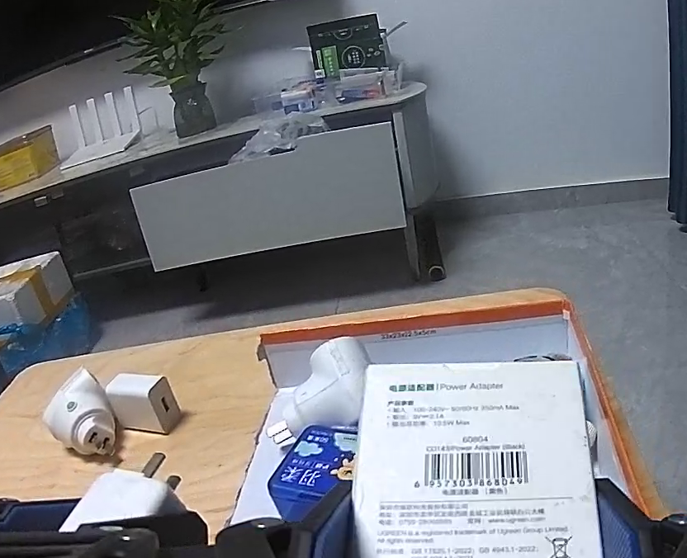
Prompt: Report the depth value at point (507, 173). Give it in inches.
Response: ~69.0 in

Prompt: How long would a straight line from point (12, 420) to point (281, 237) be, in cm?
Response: ~87.9 cm

